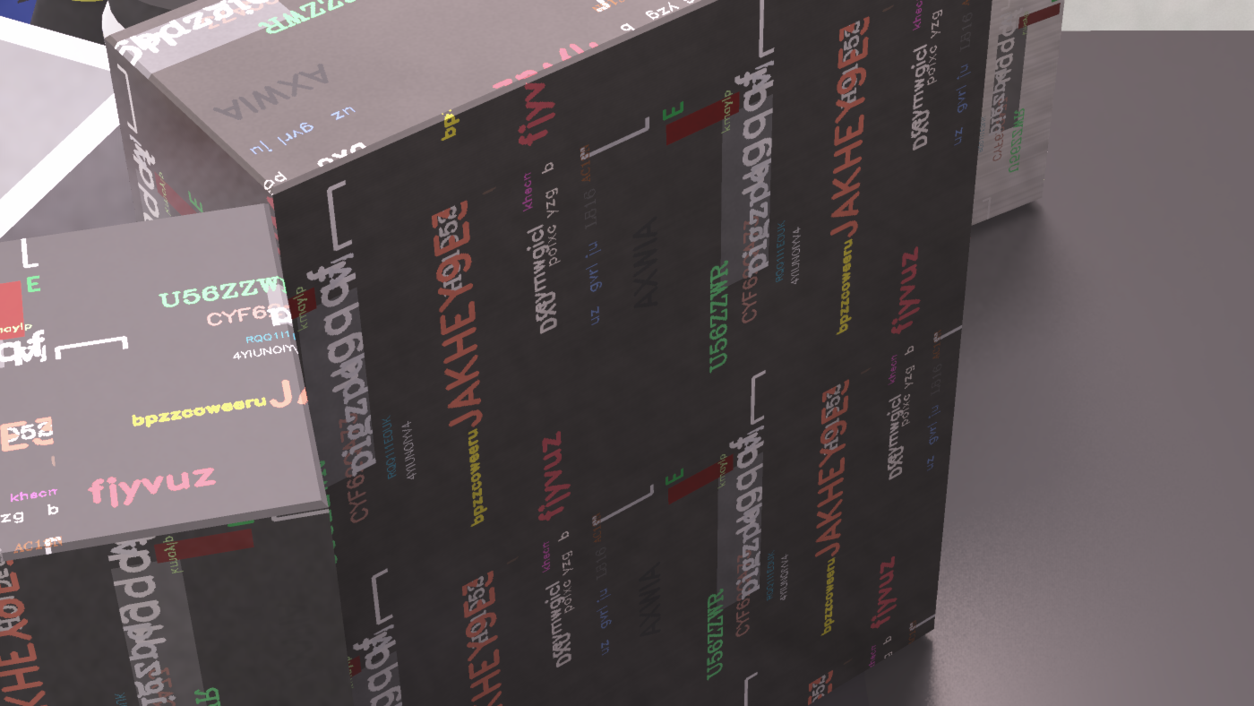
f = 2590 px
Operator: From where the camera sits, does the surface at (359,563) lie nearer than the surface at (837,625)? Return a boolean.
Robot: true
Operator: From where the camera sits, does the surface at (1138,676) lie nearer than the surface at (571,459)? Return a boolean.
Robot: false
Operator: Give me the depth of the surface at (658,336). (in inches)
Robot: 19.2 inches or so.
Operator: What depth would a depth sensor at the camera report for the surface at (778,393)? (in inches)
Robot: Maybe 20.5 inches.
Operator: distance the surface at (467,501) and the surface at (359,563)
(in inches)
Robot: About 0.9 inches, straight-line.
Operator: the depth at the surface at (467,501)? (in inches)
Robot: Its depth is about 18.9 inches.
